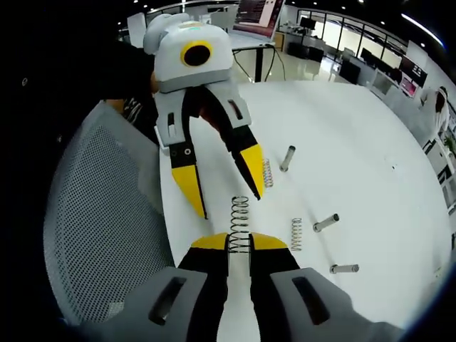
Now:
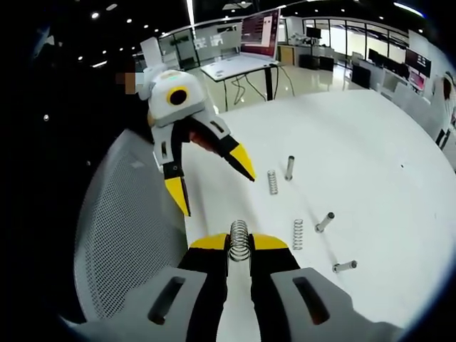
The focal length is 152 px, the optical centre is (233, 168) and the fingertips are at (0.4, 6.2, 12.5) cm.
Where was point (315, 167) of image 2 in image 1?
[312, 159]
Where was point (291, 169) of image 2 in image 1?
[289, 160]
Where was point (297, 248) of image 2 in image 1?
[295, 249]
